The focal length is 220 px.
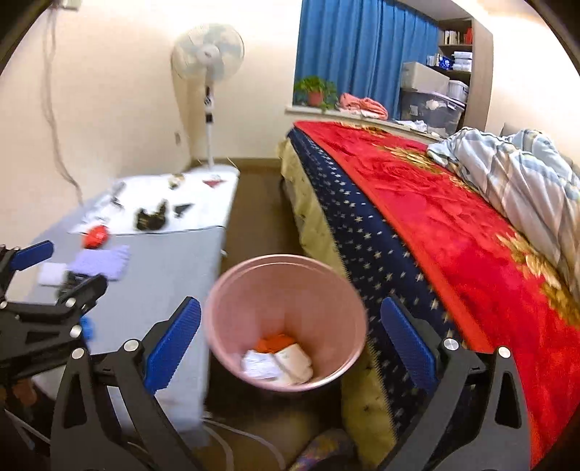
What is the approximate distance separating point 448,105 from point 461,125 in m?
0.323

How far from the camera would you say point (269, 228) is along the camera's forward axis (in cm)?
111.2

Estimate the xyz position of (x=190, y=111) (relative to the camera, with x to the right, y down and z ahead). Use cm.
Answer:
(-74.4, -94.4, 135.4)

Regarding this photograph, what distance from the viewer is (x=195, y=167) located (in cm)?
156.1

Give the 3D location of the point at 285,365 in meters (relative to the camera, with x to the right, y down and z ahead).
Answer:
(-0.010, 0.293, 0.451)

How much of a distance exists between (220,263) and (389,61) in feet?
8.824

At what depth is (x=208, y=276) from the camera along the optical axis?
351mm

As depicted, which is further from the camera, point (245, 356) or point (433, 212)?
point (245, 356)

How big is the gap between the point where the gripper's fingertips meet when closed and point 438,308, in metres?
0.172

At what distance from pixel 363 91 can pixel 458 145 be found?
177.3 cm

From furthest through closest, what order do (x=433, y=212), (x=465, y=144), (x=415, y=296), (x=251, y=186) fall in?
1. (x=251, y=186)
2. (x=465, y=144)
3. (x=433, y=212)
4. (x=415, y=296)

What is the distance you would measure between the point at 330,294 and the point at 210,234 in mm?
266

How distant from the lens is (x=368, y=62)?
172.5cm

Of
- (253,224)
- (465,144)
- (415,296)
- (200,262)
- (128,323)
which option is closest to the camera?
(415,296)

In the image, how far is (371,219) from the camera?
337 millimetres

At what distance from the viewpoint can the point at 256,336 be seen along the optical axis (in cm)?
49.5

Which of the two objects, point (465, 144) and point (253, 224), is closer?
point (465, 144)

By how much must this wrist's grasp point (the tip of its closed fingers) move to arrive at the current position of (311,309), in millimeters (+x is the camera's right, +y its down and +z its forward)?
(44, 116, 323)

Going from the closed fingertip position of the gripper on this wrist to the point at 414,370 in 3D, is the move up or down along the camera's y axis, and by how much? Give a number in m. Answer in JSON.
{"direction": "down", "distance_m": 0.017}

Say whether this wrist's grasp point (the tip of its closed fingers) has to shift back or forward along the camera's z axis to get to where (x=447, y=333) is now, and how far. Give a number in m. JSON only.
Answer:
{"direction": "forward", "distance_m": 0.038}

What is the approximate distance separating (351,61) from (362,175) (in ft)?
7.276

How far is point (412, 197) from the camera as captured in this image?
363 mm

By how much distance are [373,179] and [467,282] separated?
290 mm

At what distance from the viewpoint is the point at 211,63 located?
0.946 meters

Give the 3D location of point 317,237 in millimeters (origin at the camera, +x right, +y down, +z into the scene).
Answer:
(67, -2, 554)

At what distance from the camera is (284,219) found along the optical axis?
1.192m

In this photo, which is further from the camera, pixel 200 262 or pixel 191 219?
pixel 191 219
